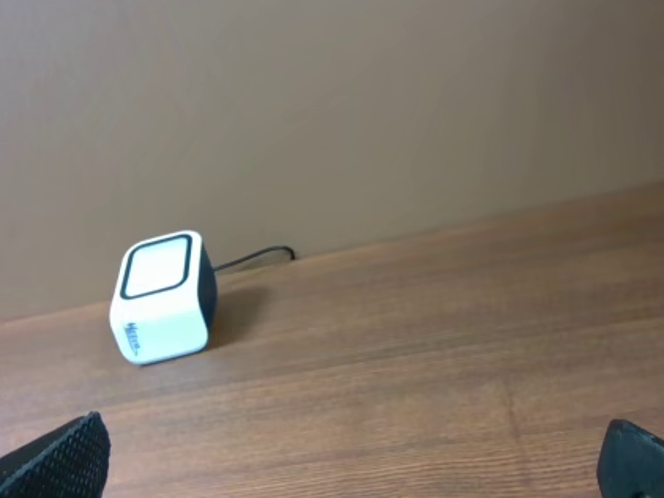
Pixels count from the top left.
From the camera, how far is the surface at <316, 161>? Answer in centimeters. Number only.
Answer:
59.2
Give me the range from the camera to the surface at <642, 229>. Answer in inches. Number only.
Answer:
19.6
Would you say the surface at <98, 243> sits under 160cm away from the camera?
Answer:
yes
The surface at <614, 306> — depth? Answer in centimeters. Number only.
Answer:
40.2
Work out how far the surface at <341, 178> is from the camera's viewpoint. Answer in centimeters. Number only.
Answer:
59.9
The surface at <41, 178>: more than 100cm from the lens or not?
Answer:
no
